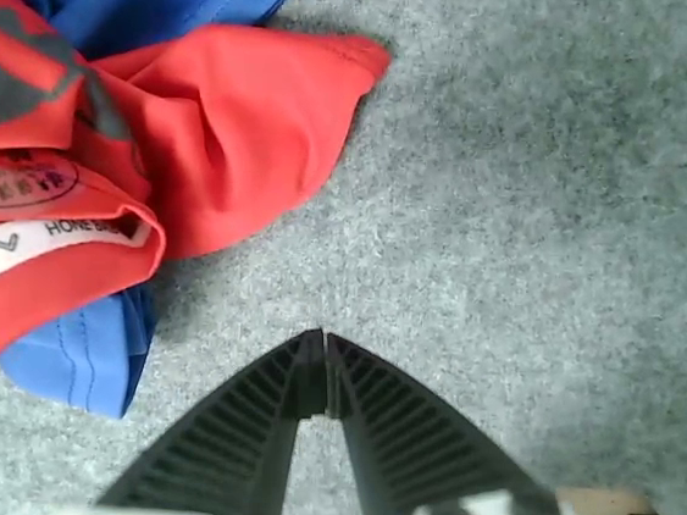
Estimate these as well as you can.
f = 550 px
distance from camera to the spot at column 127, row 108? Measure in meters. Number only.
0.168

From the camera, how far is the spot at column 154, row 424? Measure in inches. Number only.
9.0

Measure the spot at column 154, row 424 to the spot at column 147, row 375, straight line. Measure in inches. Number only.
0.8

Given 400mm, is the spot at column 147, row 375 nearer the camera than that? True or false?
True.

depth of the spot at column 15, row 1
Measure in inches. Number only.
5.8

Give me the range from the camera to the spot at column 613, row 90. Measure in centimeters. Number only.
17.9

